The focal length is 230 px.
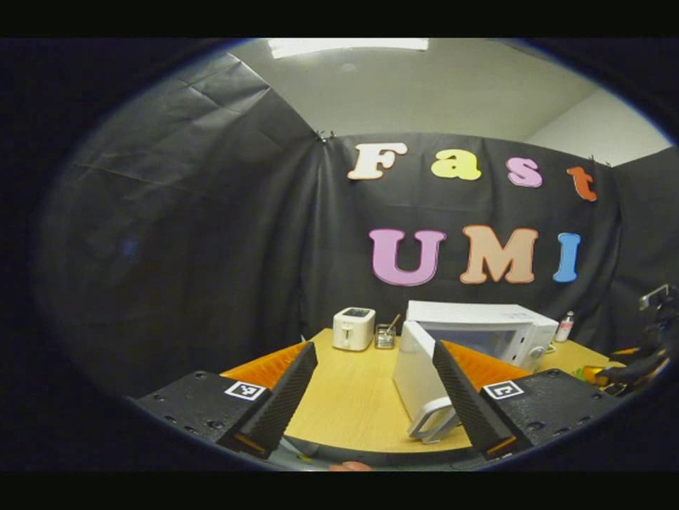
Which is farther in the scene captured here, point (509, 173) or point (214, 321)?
point (509, 173)

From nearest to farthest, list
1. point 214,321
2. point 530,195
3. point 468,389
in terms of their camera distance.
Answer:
point 468,389 < point 214,321 < point 530,195

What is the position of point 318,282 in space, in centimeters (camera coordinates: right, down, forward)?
(-9.9, 14.6, 103.8)

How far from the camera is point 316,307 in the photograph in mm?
1046

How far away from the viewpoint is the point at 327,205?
103.0 cm

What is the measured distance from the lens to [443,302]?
0.848m

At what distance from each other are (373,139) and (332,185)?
0.328 m

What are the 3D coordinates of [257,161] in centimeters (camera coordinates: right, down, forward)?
(-30.2, -36.6, 69.9)

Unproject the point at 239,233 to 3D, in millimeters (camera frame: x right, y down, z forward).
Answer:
(-330, -79, 687)

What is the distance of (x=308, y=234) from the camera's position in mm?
1050

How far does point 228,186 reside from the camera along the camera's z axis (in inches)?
24.15

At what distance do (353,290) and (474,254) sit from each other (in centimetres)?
54.9

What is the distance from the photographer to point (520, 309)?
54.4 centimetres

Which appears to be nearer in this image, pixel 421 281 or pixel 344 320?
pixel 344 320

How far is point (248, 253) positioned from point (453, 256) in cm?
78.2

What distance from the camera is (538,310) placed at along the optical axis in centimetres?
68.5

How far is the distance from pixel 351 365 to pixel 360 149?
3.398 ft

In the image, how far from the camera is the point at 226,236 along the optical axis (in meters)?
0.641

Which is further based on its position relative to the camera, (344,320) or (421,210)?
(421,210)

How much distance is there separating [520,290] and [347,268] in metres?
0.783

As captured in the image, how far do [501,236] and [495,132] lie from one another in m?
1.329

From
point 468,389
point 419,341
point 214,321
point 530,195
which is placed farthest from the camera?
point 530,195

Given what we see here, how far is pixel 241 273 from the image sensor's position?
709 mm
